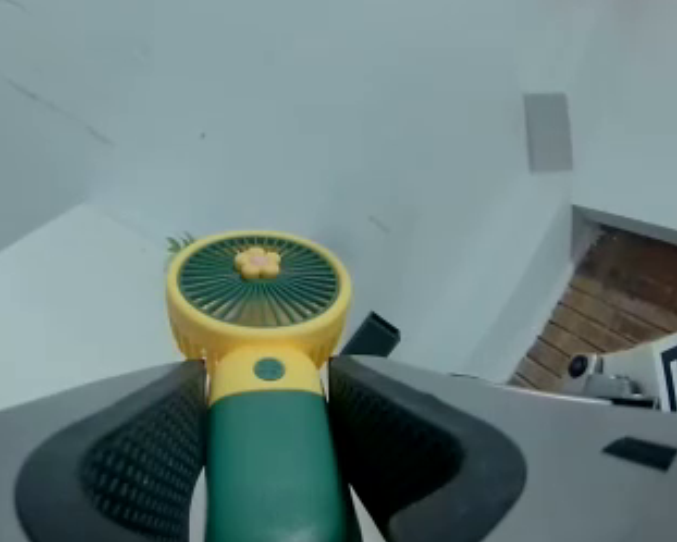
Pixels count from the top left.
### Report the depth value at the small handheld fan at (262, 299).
approximately 11.5 cm

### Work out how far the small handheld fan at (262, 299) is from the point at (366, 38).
approximately 74.4 cm

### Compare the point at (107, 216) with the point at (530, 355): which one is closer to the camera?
the point at (107, 216)

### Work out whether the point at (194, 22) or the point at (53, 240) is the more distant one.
the point at (194, 22)

